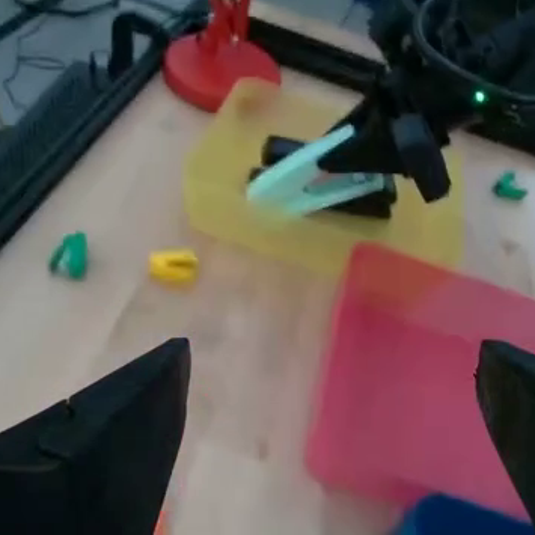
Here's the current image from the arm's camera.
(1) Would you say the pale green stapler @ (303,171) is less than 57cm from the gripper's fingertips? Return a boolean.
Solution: True
